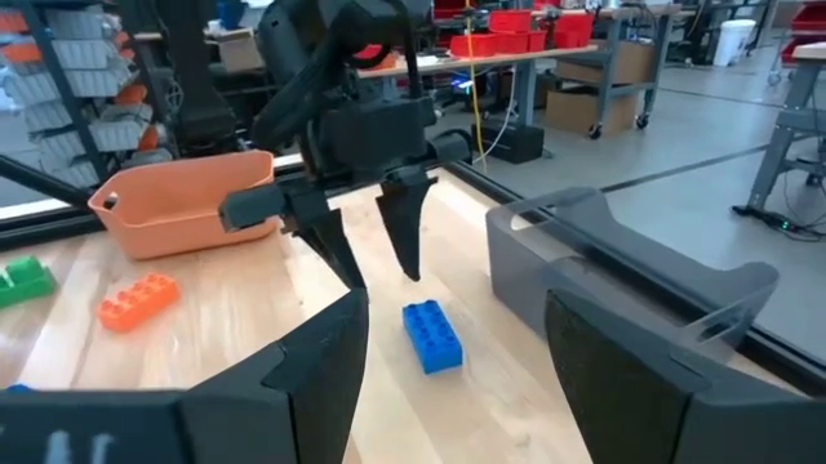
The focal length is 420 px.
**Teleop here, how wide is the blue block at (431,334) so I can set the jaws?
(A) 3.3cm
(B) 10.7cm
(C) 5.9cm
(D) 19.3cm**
(A) 3.3cm

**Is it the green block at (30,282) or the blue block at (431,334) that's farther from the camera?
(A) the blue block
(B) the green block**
(B) the green block

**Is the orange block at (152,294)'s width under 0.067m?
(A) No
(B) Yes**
(B) Yes

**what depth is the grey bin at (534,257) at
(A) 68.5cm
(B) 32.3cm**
(B) 32.3cm

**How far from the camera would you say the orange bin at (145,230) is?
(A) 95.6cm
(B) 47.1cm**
(B) 47.1cm

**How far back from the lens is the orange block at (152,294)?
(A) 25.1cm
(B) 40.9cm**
(B) 40.9cm

